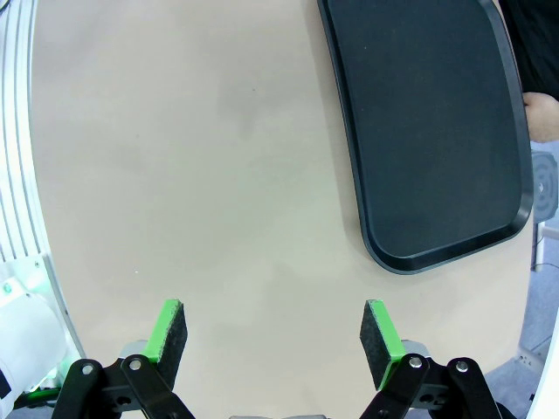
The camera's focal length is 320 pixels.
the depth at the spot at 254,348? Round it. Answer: Maybe 31 centimetres.
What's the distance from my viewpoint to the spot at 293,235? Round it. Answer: Looks like 30 centimetres.
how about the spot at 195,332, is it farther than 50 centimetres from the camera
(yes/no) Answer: no
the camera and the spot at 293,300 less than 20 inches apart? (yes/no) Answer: yes
